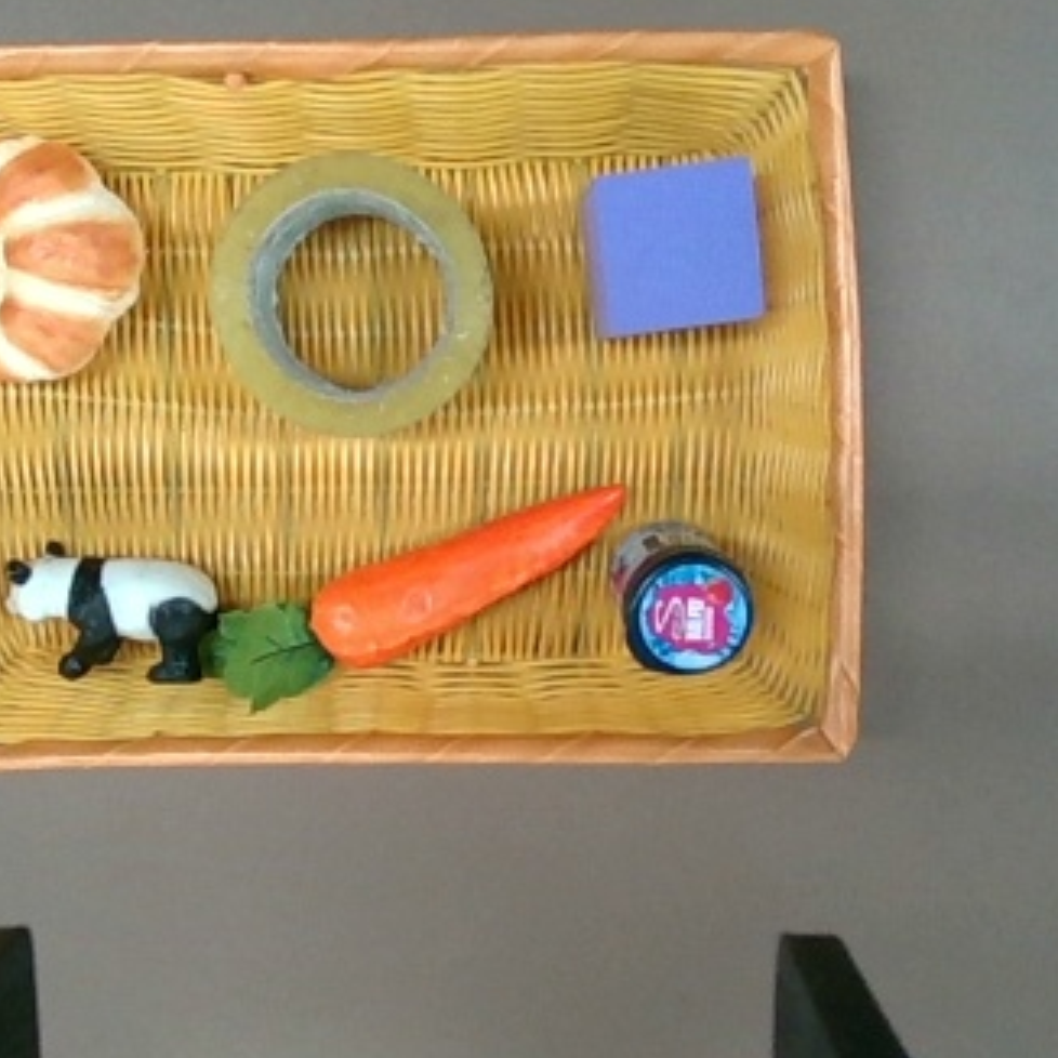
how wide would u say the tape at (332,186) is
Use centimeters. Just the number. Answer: 10.9
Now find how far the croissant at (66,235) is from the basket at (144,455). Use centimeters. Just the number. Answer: 10.3
